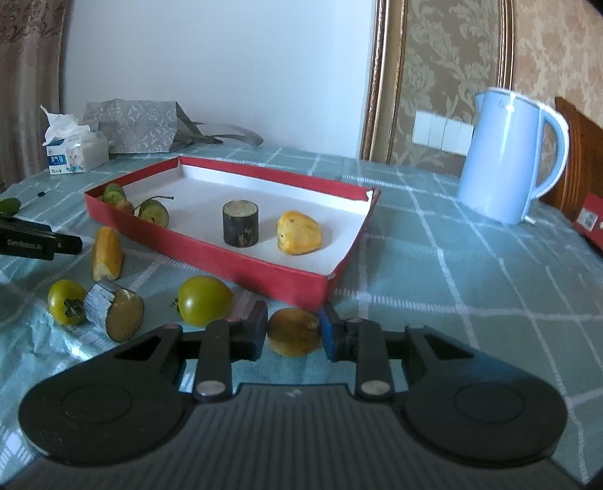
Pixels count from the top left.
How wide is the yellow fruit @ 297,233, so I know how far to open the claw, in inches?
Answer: 1.7 inches
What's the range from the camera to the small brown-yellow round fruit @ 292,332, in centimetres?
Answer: 12.7 centimetres
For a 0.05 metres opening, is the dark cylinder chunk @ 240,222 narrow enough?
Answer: yes
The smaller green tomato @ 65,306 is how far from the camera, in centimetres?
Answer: 14.1 centimetres
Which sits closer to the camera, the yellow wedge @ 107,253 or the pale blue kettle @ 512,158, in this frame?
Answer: the yellow wedge
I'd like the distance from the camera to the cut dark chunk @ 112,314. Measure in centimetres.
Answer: 14.0 centimetres
